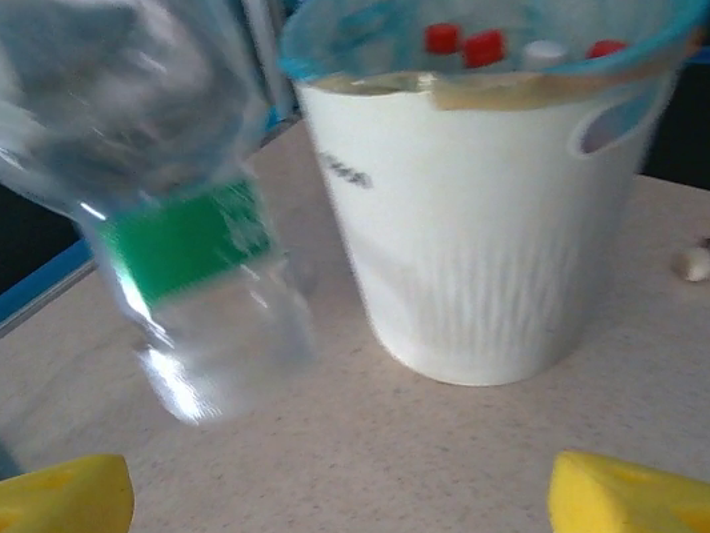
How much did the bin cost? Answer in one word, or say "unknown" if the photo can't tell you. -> Unknown
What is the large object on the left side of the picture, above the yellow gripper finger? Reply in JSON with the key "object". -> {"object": "clear plastic bottle"}
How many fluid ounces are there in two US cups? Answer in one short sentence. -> Two US cups hold 16 US fluid ounces.
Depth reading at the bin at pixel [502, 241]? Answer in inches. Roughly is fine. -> About 13 inches.
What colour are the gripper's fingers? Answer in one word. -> Yellow
